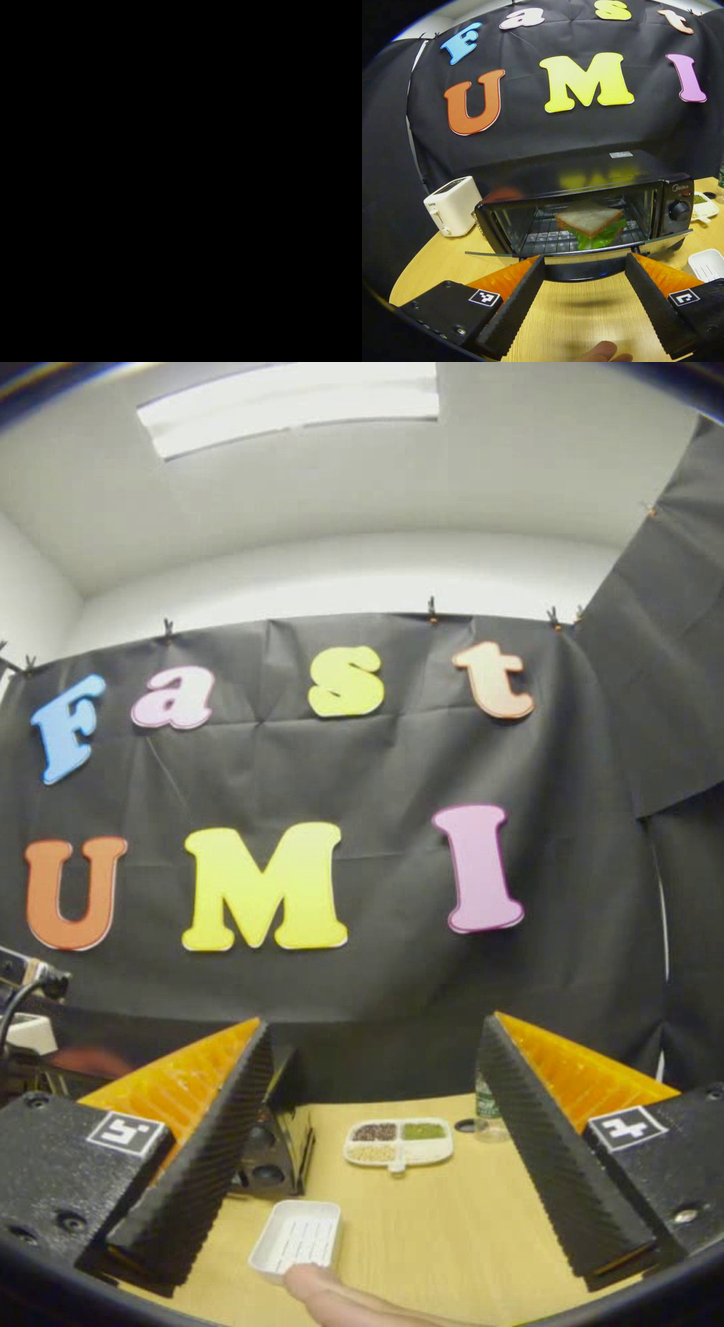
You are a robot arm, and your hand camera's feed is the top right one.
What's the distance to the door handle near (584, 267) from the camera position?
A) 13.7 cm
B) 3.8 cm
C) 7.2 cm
A)
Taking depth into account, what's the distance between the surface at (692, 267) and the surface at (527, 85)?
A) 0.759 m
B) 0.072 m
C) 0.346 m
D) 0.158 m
A)
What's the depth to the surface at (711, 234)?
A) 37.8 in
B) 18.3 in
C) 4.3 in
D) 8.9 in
D)
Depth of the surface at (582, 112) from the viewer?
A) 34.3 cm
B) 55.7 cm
B)
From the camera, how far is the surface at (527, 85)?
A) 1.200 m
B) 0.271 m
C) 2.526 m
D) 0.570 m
D)
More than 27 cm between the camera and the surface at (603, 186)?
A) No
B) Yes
A)
